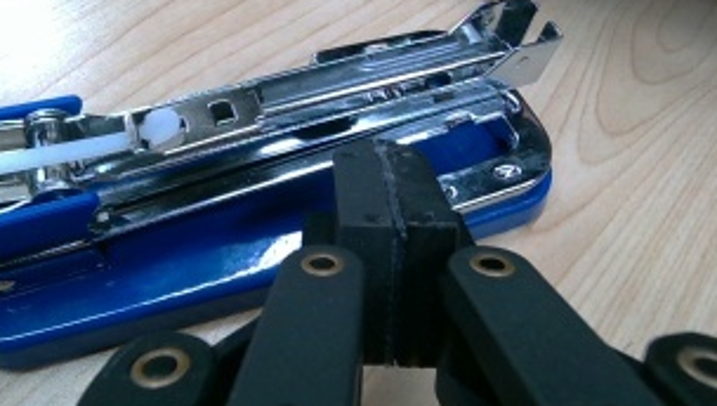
Question: Would the surface at (307, 312) be more than 9 cm from the camera in this shot? Yes or no?
Answer: no

Question: Would the surface at (241, 53) be more than 8.2 cm from the camera in this shot? Yes or no?
Answer: yes

Question: Would the surface at (312, 123) be more than 6.6 cm from the camera in this shot? Yes or no?
Answer: yes

Question: Would the surface at (487, 152) be more than 20 cm from the camera in this shot? Yes or no?
Answer: no

Question: Would the surface at (175, 15) be more than 10 cm from the camera in this shot? Yes or no?
Answer: yes

